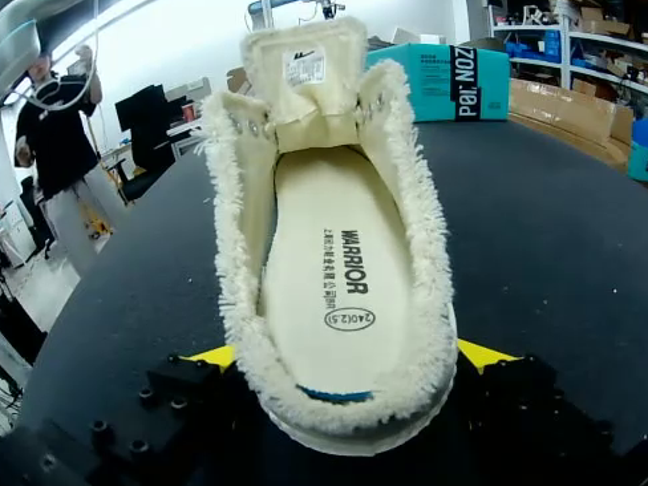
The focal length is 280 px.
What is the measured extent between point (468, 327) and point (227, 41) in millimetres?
3543

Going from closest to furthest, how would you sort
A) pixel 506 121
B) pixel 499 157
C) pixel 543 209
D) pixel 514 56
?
pixel 543 209
pixel 499 157
pixel 506 121
pixel 514 56

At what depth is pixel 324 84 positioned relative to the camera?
0.445 ft

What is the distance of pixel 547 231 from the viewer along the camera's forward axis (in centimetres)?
15.3

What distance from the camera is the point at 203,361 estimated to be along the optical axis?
77mm

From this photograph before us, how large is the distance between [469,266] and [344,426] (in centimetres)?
12.1

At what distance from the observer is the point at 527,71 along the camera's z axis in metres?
2.125

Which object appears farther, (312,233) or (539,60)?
(539,60)

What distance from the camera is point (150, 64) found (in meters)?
2.400

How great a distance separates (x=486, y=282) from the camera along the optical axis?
13.1 centimetres

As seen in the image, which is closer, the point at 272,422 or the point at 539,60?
the point at 272,422

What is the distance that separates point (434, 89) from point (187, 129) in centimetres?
130.4

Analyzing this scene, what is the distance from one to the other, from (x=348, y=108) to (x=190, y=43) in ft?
11.756

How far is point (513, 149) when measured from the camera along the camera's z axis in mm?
296

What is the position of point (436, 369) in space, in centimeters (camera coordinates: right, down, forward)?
(2.8, 3.2, 6.2)

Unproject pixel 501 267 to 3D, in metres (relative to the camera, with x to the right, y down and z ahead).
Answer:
(0.101, 0.015, 0.136)

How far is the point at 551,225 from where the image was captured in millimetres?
158
